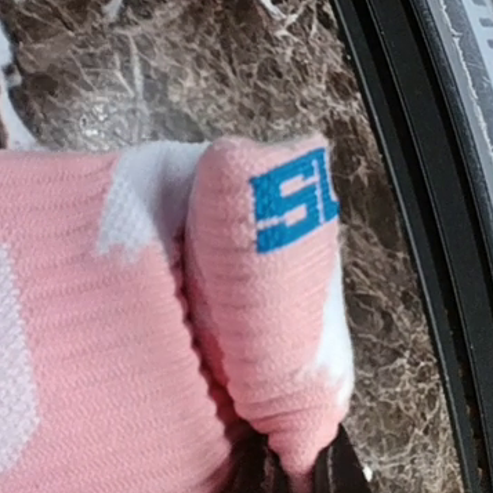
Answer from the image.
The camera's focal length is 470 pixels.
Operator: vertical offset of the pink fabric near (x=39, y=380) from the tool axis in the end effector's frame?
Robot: up: 3.6 cm
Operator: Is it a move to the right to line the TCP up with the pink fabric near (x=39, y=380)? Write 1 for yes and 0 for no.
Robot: 0
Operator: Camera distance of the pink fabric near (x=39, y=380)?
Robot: about 6.1 cm
